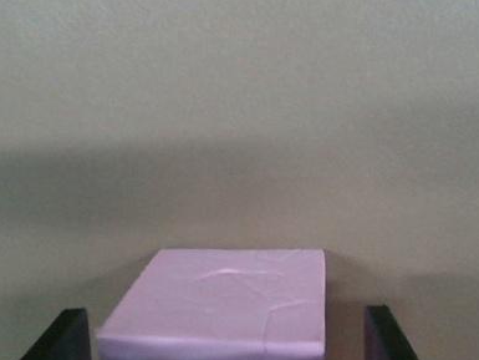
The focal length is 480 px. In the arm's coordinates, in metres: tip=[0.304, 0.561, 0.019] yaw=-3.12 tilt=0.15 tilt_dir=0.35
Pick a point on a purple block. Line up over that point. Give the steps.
Purple block: at (212, 343)
Spot straight below the gripper: (228, 314)
Error right in the image ≈ 0.004 m
Error up in the image ≈ 0.013 m (measured in the arm's xy plane; from this camera angle, the point appears below the landing spot)
Image right, in the arm's axes = (cos(yaw), sin(yaw)) = (cos(-3.12), sin(-3.12)) = (-1.000, -0.022)
Image up, in the arm's axes = (-sin(yaw), cos(yaw)) = (0.022, -1.000)
Move = error right * image right + error up * image up = 0.004 * (-1.000, -0.022) + 0.013 * (0.022, -1.000) = (-0.004, -0.013) m
Goal = tip + move = (0.304, 0.561) + (-0.004, -0.013) = (0.300, 0.548) m
Distance to move = sqrt((-0.004)^2 + (-0.013)^2) = 0.014 m
Lined up already (within 0.02 m)? 0.014 < 0.02, so yes
